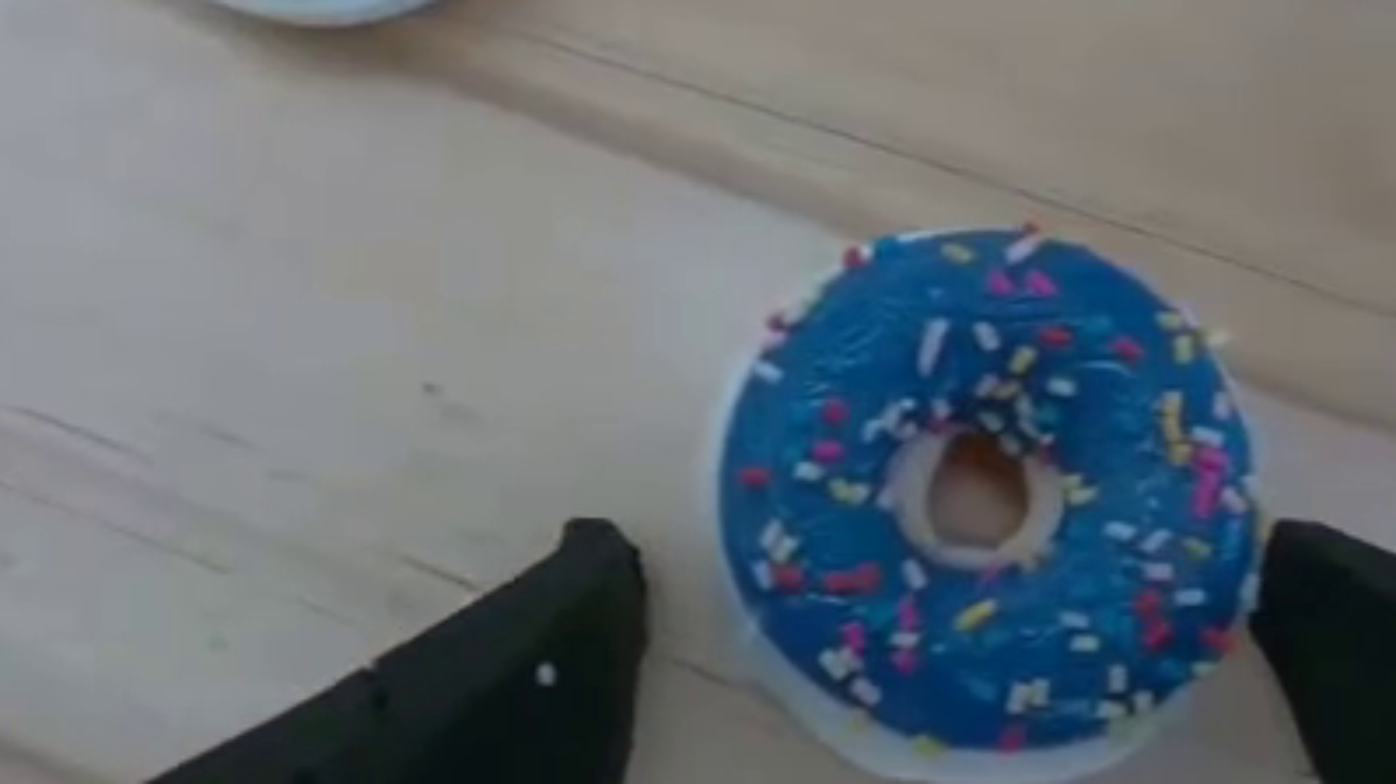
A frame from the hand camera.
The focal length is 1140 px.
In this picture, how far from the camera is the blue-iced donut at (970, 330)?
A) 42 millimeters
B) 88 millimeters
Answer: B
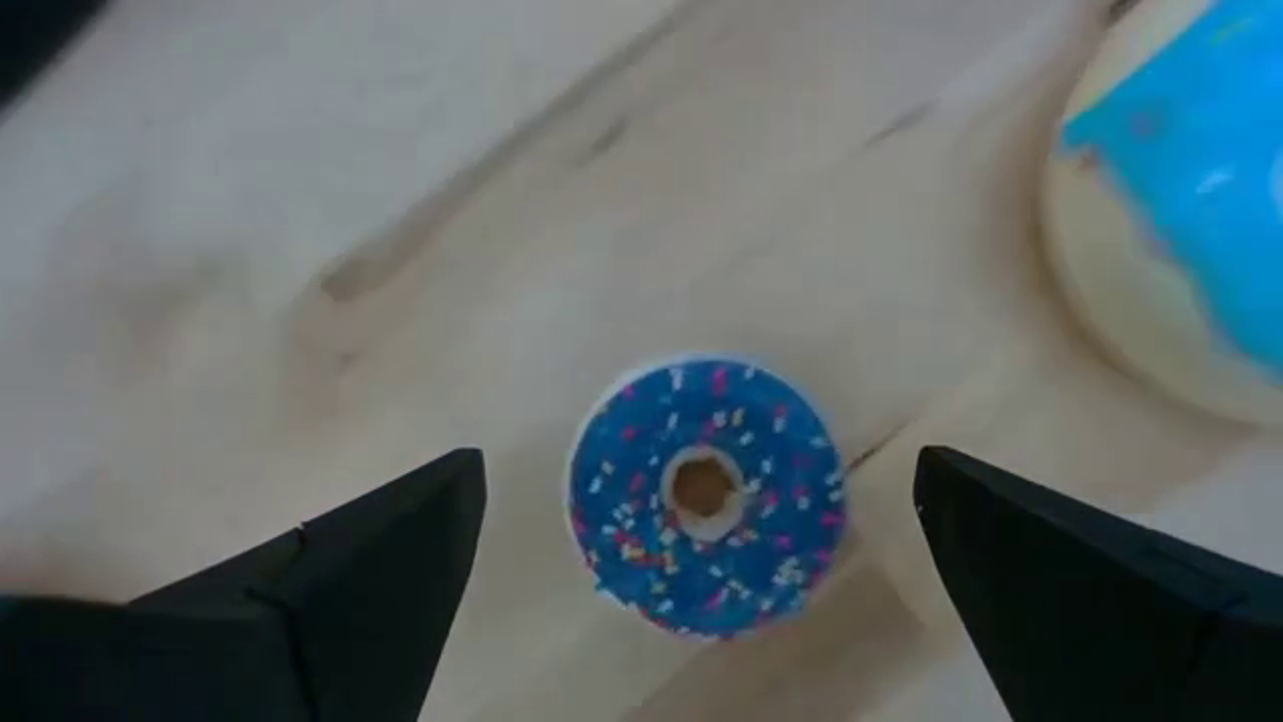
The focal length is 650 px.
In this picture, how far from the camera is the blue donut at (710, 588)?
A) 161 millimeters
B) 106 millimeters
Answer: B
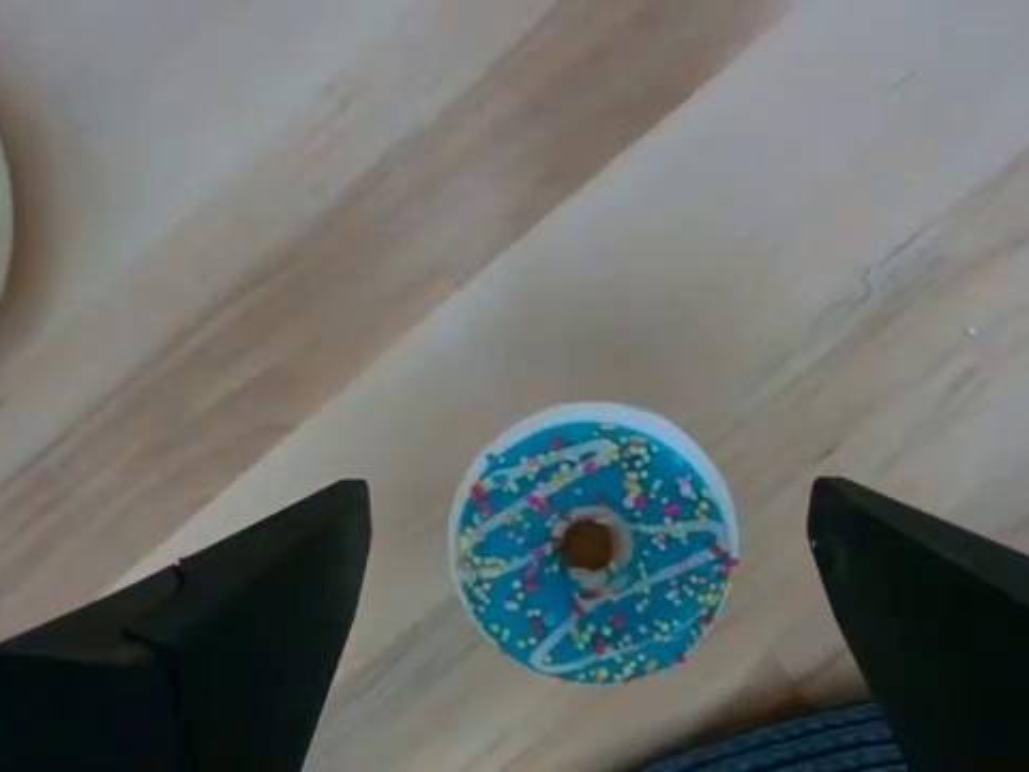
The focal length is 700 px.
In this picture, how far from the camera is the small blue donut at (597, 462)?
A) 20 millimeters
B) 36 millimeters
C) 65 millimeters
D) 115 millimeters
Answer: D
